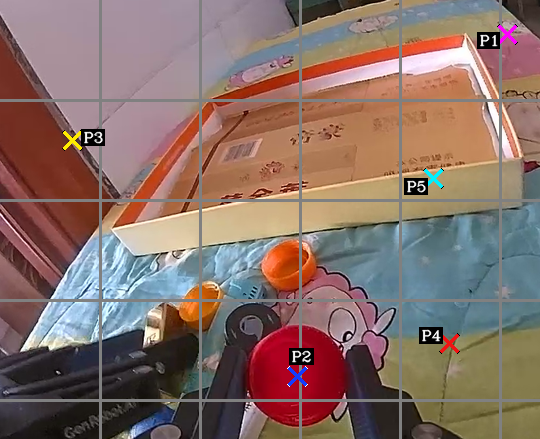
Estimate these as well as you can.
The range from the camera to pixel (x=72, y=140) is 423 mm.
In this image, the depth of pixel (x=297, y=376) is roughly 112 mm.
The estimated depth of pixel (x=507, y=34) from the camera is 382 mm.
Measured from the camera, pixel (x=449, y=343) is 157 mm away.
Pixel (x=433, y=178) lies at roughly 201 mm from the camera.
